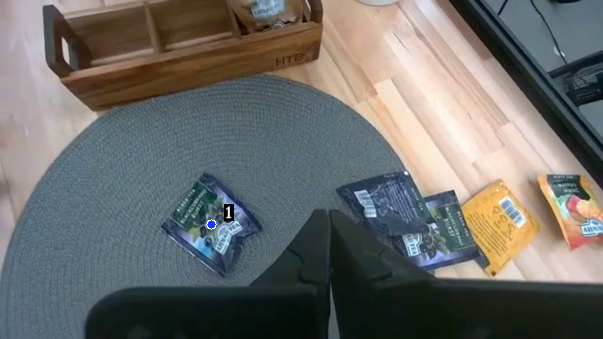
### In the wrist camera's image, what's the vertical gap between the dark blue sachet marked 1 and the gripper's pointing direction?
Target offset 8.1 cm down.

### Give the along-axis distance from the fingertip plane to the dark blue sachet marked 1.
Approximately 13.5 cm.

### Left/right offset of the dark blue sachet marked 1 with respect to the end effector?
Roughly 8.7 cm left for the dark blue sachet marked 1.

